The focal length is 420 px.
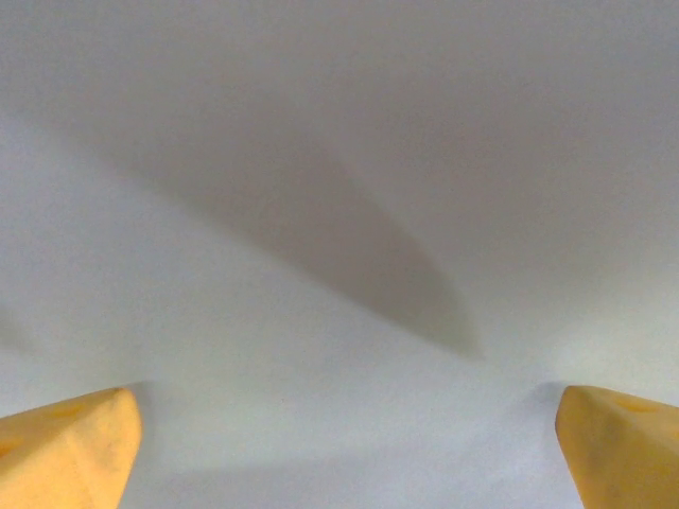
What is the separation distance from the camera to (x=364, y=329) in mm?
97

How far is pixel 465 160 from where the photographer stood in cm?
8.4

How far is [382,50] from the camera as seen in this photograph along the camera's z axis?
0.077m

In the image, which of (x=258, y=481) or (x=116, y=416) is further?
(x=258, y=481)

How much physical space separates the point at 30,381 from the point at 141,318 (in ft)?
0.118

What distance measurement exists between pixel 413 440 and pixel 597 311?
0.055 m

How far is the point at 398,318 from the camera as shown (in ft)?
0.313

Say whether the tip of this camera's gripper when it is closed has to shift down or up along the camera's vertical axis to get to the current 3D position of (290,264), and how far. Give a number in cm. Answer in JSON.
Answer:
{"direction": "up", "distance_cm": 3.3}

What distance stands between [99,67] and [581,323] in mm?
115

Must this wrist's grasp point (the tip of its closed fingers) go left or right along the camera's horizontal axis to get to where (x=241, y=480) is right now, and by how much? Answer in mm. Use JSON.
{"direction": "left", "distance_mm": 28}

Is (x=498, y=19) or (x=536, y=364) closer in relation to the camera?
(x=498, y=19)

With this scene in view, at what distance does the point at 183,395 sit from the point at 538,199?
0.310ft

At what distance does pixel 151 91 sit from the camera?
8.0 cm

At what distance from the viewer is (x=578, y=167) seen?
8.4 cm

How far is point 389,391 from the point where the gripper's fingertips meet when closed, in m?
0.014

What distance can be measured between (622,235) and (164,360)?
0.107m

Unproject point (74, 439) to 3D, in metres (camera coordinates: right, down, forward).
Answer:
(-0.048, 0.033, 0.074)

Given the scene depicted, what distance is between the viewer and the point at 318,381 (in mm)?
101

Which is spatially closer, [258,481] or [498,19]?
[498,19]

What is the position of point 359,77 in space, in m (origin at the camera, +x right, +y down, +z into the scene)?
(0.004, -0.033, 0.079)

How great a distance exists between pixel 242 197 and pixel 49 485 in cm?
6.0

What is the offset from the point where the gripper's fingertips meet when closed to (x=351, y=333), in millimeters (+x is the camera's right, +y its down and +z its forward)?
(1, -16, 3)

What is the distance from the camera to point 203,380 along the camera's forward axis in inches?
4.02

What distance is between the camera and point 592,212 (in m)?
0.087

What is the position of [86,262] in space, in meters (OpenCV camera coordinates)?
(-0.057, 0.002, 0.092)
